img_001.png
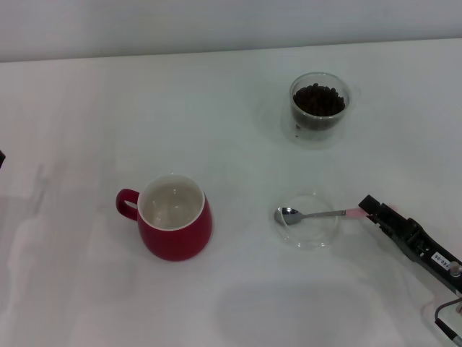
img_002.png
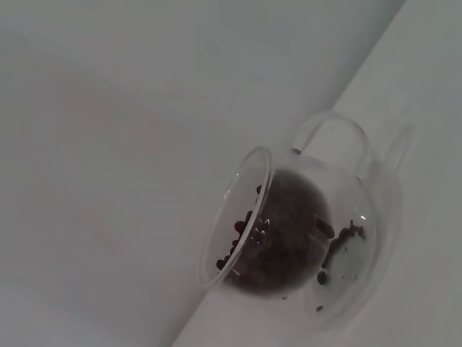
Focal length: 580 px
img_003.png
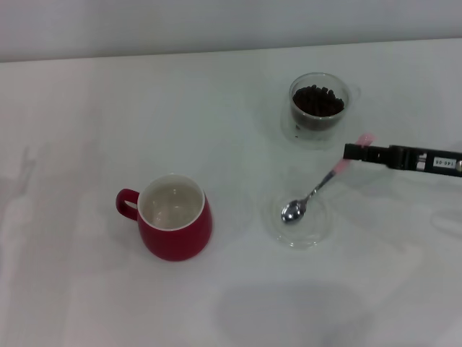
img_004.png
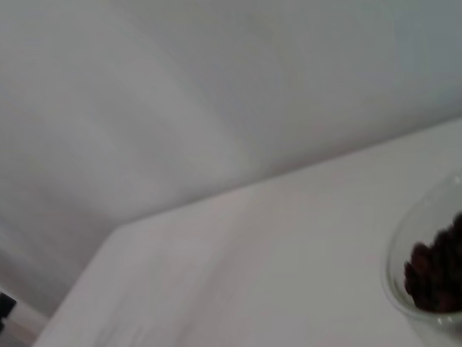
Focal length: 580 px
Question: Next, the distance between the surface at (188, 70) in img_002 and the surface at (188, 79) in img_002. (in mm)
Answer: 8 mm

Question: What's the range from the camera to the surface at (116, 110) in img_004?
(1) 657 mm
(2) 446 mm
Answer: 1

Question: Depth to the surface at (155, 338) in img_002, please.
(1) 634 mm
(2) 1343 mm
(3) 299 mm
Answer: 1

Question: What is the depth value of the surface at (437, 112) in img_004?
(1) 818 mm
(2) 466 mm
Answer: 2

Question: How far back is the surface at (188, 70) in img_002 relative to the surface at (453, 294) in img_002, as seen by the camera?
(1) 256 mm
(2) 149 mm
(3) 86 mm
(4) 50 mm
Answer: 1

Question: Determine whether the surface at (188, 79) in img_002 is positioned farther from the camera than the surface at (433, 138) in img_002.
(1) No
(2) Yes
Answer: 2

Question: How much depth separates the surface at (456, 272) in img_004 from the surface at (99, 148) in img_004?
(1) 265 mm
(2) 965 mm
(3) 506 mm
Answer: 3

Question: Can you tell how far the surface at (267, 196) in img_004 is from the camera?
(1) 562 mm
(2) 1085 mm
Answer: 1

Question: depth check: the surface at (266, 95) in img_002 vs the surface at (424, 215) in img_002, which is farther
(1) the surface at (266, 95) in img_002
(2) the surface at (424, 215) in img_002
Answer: 1

